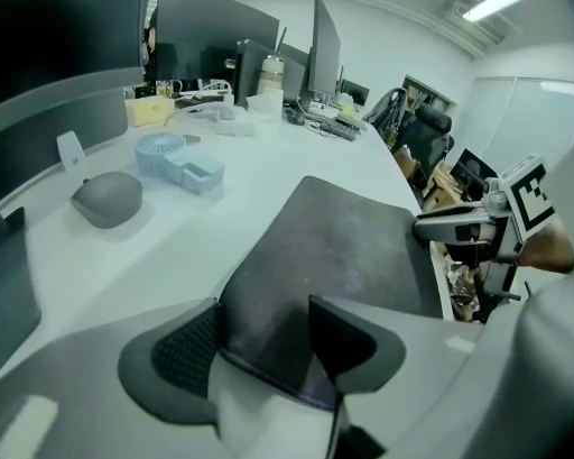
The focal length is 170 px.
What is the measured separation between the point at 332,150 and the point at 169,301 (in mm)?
434

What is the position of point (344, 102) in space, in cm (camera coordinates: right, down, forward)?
(91.0, -183.5, 207.7)

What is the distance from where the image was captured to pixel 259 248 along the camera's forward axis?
144 mm

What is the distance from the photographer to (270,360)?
0.294ft

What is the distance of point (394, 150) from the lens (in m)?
1.309

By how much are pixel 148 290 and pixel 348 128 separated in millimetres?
804

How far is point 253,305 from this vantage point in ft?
0.363

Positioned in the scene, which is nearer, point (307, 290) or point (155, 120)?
point (307, 290)

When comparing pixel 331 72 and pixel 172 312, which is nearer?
pixel 172 312

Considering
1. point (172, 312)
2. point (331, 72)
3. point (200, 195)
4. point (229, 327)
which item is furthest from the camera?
point (331, 72)

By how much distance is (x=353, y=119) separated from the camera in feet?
2.450

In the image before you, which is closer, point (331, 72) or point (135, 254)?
point (135, 254)

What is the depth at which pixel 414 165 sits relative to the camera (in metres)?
1.217

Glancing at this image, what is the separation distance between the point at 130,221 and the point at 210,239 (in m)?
0.084

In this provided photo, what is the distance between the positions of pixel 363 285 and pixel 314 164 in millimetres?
234

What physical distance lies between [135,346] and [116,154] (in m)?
0.317

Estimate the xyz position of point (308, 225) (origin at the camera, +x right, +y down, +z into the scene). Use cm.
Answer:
(2.3, -0.5, 18.0)

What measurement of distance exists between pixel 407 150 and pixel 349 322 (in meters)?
1.660

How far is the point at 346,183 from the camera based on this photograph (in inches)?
11.11

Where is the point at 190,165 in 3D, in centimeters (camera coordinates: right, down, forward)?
(-10.8, -7.1, 16.1)

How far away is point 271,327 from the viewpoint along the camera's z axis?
0.104 metres

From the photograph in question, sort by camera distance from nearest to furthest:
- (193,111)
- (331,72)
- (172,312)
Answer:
(172,312) < (193,111) < (331,72)

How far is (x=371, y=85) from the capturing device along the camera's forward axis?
7.820ft
